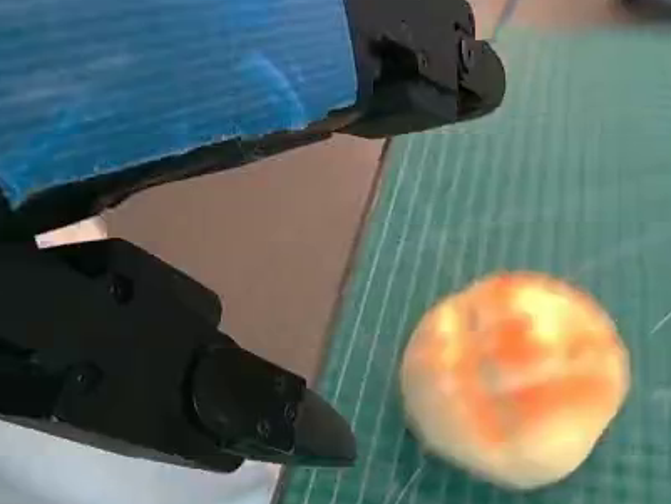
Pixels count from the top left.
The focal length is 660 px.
Distance of pixel column 526, row 156 from the lens? Tell me briefly.
=> Maybe 345 millimetres.
At what distance from the camera does pixel column 609, row 411 appear? Tell me briefly.
=> 210 millimetres or so.
Not the pixel distance, the real one: how far is pixel column 491, row 250 from pixel column 387, row 432? Tell me briefly.
=> 104 millimetres or so.
Check whether the distance from the camera to pixel column 469, row 146 exceeds 200 millimetres. Answer yes or no.
=> yes
What depth would a depth sensor at the camera report for pixel column 387, row 432? Tell me briefly.
=> 251 millimetres from the camera.
Which sits closer to the camera, pixel column 384, row 298 or pixel column 507, row 345, in this frame? Answer in a sentence.
=> The nearer one is pixel column 507, row 345.
Estimate, in the real 3D scene, the distance from pixel column 507, row 345 to pixel column 609, row 411. Tell me briefly.
=> About 40 millimetres.
